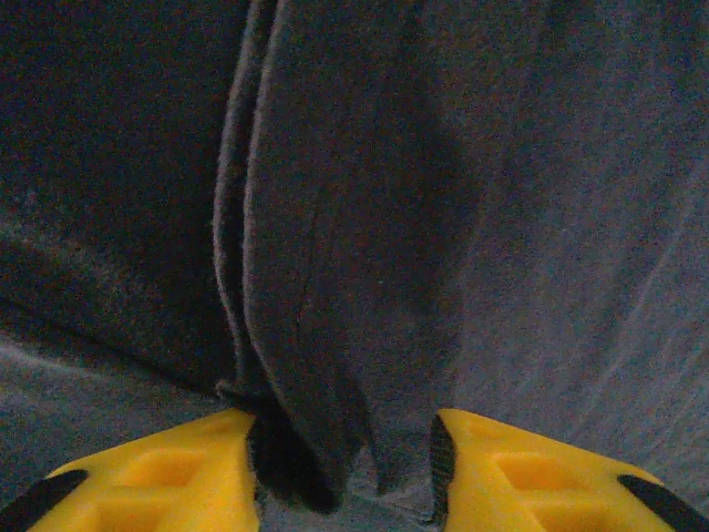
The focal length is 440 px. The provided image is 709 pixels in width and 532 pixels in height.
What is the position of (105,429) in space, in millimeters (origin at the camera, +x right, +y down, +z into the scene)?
(-53, 35, 95)

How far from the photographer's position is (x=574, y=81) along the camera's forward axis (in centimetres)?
11.0

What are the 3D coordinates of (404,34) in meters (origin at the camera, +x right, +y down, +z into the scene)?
(0.011, -0.047, 0.086)

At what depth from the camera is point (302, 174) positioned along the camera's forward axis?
0.084 m

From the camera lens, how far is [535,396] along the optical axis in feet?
0.581

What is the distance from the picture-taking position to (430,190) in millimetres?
103

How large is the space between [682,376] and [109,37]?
0.296 meters

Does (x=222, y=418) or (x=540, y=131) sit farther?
(x=540, y=131)

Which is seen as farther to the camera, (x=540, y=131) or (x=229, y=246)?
(x=540, y=131)

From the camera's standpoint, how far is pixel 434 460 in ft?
0.298

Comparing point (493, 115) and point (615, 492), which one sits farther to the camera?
point (493, 115)

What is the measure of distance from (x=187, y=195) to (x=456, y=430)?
6.6cm

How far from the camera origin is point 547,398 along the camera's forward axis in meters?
0.183

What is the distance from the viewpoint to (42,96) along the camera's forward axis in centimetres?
6.6

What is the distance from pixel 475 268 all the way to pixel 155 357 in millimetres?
85

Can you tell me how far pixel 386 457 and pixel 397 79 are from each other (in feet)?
0.365

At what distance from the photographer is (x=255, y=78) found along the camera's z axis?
7.6 cm

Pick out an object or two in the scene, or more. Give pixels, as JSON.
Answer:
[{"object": "black t-shirt", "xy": [334, 277]}]
